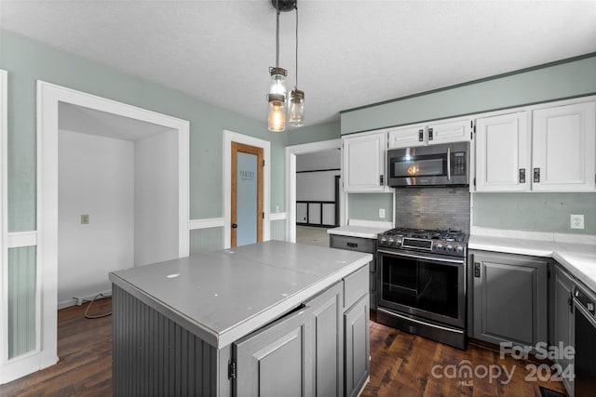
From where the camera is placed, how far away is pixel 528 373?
2012mm

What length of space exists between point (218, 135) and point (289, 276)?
8.72 ft

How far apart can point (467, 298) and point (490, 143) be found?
146cm

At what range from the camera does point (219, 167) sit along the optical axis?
3.46 m

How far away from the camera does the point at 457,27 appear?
1814 millimetres

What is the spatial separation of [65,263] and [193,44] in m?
3.08

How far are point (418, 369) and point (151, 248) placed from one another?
127 inches

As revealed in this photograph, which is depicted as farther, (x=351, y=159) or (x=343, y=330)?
(x=351, y=159)

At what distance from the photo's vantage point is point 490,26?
180cm

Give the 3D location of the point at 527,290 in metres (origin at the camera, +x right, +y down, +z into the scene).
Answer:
(1.81, 0.73, 2.09)

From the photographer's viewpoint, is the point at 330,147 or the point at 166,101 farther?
the point at 330,147

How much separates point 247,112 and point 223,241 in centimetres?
179

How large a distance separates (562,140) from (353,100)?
1951 mm

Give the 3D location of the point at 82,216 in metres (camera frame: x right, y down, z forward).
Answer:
(-2.72, 0.22, 3.34)

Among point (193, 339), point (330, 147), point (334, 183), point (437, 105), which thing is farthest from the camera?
point (334, 183)

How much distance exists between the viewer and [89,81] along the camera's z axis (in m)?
2.30

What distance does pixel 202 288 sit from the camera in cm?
116

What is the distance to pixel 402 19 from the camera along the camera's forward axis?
174 cm

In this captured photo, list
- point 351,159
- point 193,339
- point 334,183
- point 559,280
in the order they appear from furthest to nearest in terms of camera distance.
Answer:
point 334,183, point 351,159, point 559,280, point 193,339

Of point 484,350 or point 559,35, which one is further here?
point 484,350

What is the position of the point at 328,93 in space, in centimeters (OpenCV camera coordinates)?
(34, -118, 296)

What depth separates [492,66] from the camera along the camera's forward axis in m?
2.35

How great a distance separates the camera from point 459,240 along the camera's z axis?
7.79 feet
